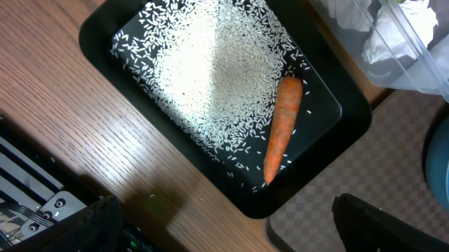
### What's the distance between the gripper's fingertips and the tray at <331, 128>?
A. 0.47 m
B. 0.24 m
B.

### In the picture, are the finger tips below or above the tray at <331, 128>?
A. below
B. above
A.

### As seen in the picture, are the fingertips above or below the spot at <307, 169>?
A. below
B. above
A.

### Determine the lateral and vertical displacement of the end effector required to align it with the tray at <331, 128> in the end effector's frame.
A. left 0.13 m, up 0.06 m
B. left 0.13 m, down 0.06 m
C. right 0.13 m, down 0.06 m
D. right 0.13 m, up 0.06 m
C.

